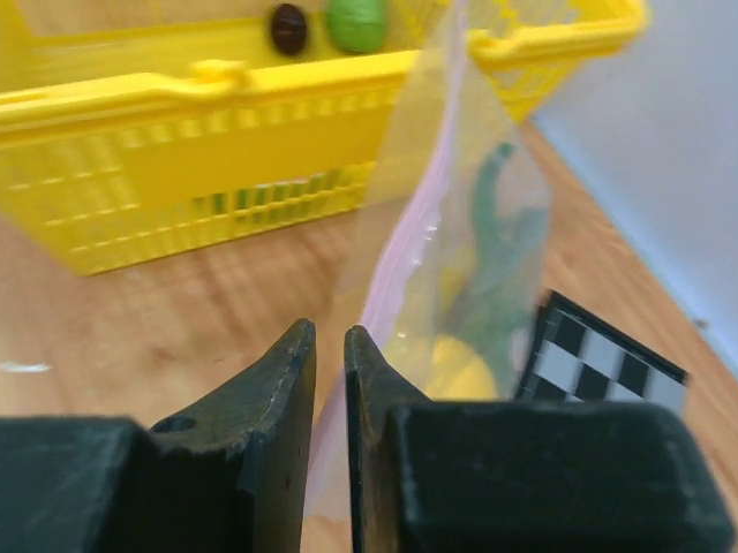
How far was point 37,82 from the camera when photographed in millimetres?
450

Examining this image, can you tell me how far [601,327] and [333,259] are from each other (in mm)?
265

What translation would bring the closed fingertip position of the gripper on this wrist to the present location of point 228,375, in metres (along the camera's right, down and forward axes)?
(-0.105, 0.065, 0.260)

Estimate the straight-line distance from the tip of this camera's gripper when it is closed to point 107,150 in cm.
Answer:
18.0

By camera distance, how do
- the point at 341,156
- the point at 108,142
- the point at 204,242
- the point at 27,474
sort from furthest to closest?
the point at 204,242
the point at 341,156
the point at 108,142
the point at 27,474

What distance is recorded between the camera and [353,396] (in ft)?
0.322

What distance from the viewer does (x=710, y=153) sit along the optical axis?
1.636 ft

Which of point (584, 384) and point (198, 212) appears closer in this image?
point (198, 212)

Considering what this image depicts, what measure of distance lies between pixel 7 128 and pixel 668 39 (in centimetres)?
55.0

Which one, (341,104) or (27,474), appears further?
(341,104)

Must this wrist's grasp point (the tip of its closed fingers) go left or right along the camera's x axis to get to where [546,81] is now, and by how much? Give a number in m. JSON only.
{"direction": "right", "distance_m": 0.137}

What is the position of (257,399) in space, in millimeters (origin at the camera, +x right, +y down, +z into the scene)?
(-20, 22, 88)

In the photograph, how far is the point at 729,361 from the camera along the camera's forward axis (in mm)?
570

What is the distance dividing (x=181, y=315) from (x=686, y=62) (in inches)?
20.69

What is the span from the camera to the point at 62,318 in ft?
1.277

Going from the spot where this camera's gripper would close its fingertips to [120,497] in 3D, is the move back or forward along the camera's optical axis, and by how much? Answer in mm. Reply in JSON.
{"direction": "back", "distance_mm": 115}

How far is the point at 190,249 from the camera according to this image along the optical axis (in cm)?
43.2

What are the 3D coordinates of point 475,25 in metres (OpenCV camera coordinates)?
(0.099, -0.233, 0.460)

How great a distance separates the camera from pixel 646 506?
0.100 feet

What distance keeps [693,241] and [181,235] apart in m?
0.529

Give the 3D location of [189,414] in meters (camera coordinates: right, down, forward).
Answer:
(-0.030, 0.023, 0.081)

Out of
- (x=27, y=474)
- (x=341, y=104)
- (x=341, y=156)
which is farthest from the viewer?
(x=341, y=156)

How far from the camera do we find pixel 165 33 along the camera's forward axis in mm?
512

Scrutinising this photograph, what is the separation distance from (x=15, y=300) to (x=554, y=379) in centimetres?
45.9

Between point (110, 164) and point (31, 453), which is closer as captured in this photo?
point (31, 453)

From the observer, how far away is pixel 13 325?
1.238 feet

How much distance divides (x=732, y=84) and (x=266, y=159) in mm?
433
